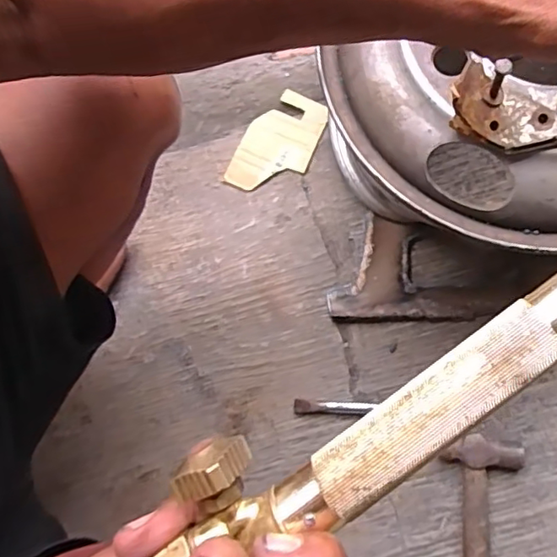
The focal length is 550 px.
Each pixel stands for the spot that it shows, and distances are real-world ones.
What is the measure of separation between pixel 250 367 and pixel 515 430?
0.303m

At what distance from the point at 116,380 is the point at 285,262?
0.235 meters

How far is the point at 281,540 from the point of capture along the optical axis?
0.205 m

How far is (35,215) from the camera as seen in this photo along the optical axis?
16.55 inches

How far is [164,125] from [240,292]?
0.316 meters

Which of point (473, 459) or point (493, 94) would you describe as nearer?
point (493, 94)

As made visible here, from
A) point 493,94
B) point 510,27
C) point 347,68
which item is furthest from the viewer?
point 347,68

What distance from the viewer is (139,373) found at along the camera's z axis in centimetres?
70.5

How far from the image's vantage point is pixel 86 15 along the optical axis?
0.268 m

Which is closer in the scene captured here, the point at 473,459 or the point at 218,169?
the point at 473,459

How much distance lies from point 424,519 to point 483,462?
0.289 feet

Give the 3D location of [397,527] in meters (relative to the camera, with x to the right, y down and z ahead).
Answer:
(0.130, 0.254, 0.608)

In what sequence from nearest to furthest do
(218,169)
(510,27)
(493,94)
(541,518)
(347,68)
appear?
(510,27) < (493,94) < (347,68) < (541,518) < (218,169)

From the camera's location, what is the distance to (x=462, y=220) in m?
0.470

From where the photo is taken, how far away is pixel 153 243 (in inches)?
28.90

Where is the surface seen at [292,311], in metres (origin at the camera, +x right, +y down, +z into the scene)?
(0.022, 0.034, 0.675)

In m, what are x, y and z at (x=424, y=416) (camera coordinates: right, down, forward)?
(0.055, 0.049, 0.205)

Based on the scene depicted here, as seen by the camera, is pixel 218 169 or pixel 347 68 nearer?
pixel 347 68

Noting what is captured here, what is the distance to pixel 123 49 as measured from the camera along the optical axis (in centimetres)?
28.2

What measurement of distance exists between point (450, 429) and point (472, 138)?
312mm

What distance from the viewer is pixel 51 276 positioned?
450 millimetres

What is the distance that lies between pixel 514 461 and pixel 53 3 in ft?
1.851

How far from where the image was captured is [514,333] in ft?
0.654
